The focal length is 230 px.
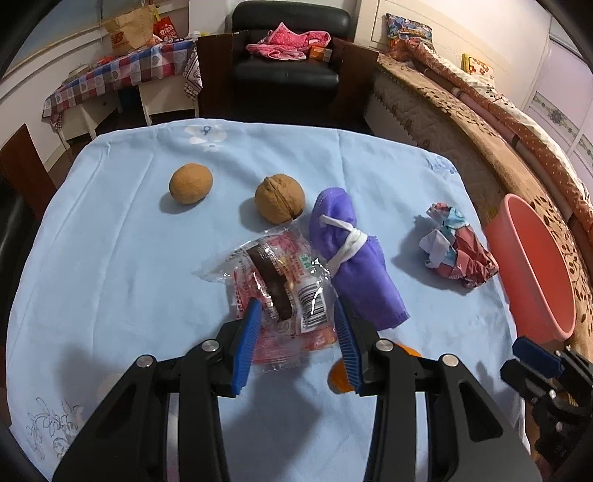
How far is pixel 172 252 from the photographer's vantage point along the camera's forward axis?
0.486ft

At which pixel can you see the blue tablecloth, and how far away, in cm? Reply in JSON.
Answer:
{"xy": [111, 260], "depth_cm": 13.5}

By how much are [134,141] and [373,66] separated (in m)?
1.172

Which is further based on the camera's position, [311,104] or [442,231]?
[311,104]

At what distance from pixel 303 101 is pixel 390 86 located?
0.456 metres

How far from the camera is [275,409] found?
0.104 m

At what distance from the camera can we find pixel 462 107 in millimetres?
552

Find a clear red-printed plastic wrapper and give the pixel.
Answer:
(276, 293)

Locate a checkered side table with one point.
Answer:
[122,78]

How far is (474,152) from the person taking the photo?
44.2cm

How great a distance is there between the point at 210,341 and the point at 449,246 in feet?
0.550

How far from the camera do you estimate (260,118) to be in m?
1.110

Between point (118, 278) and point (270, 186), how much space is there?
13.4 centimetres

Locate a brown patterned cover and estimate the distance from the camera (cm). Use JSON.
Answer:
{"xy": [463, 122], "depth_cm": 46.8}

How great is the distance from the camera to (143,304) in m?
0.124

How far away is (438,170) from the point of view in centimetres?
24.0

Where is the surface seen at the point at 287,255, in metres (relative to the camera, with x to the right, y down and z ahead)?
(-0.006, 0.006, 0.134)

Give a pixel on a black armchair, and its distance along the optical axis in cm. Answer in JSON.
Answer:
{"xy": [285, 71], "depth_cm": 89.0}

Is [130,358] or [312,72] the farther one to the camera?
[312,72]

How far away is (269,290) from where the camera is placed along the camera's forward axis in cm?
12.5

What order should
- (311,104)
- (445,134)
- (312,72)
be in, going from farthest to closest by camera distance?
(311,104) → (312,72) → (445,134)

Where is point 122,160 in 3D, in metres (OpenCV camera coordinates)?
(-0.200, -0.096, 0.190)
